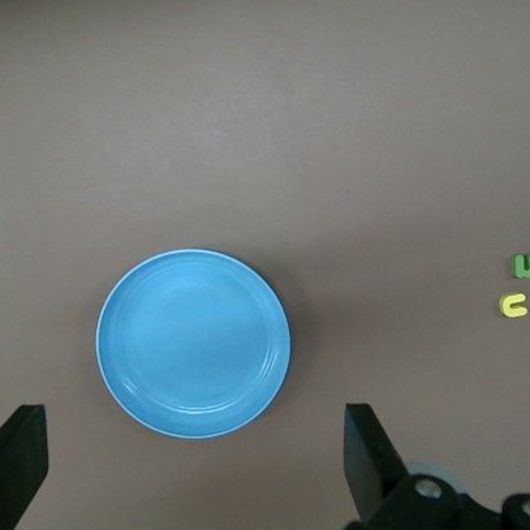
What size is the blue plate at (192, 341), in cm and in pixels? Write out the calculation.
Actual size ≈ 19.7 cm
Edges: (97, 344), (289, 344)
Size in pixels = 289 - 97 = 192 px
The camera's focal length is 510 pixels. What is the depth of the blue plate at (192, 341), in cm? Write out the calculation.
Distance from the camera = focal length × actual size / size in pixels = 510 × 19.7 / 192 = 52.3 cm
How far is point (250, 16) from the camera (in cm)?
50.9
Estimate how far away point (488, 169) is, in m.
0.52
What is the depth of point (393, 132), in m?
0.52
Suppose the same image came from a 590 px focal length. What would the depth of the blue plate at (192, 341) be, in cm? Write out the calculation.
Distance from the camera = focal length × actual size / size in pixels = 590 × 19.7 / 192 = 60.5 cm
